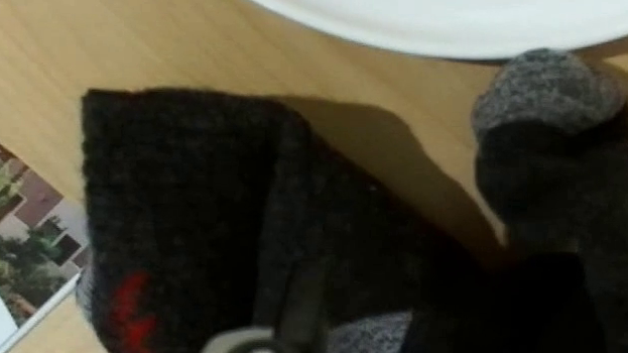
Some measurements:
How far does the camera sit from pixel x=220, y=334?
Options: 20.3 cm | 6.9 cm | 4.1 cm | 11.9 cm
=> 20.3 cm
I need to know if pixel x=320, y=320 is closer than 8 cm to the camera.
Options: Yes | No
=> No
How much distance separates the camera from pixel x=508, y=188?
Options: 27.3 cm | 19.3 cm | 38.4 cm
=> 19.3 cm
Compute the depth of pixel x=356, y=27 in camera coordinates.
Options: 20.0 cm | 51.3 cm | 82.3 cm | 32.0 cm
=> 20.0 cm
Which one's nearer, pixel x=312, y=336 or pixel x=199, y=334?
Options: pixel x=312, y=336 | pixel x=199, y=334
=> pixel x=312, y=336
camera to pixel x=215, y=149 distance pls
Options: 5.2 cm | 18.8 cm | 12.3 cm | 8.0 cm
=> 18.8 cm
